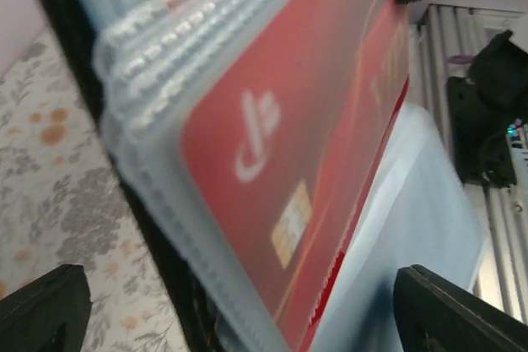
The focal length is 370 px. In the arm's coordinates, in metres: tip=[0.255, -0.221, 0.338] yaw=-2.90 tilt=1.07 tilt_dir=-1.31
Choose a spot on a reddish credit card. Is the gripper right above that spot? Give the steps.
Reddish credit card: pixel (287, 124)
Where the gripper would land: (242, 285)
Offset right in the image ~ 0.010 m
Offset up in the image ~ 0.008 m
Image right, in the arm's axes = (cos(yaw), sin(yaw)) = (cos(-2.90), sin(-2.90)) = (-0.971, -0.239)
Image up, in the arm's axes = (-sin(yaw), cos(yaw)) = (0.239, -0.971)
Move = offset right * image right + offset up * image up = 0.010 * (-0.971, -0.239) + 0.008 * (0.239, -0.971) = (-0.008, -0.010) m
Target = tip + move = (0.255, -0.221) + (-0.008, -0.010) = (0.247, -0.231) m
Length of the move = sqrt((-0.008)**2 + (-0.010)**2) = 0.013 m
Lined up (within 0.02 m)? 0.013 < 0.02, so yes
